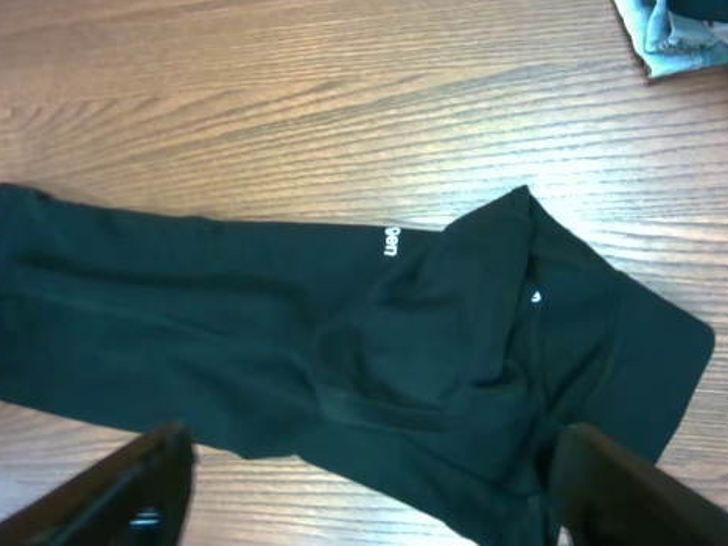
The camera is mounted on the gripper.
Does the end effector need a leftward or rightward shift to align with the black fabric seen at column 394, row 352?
right

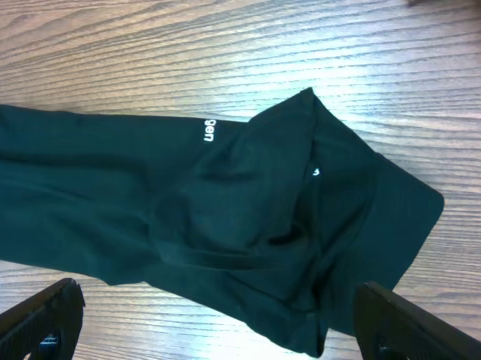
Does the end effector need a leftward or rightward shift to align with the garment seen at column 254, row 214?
right

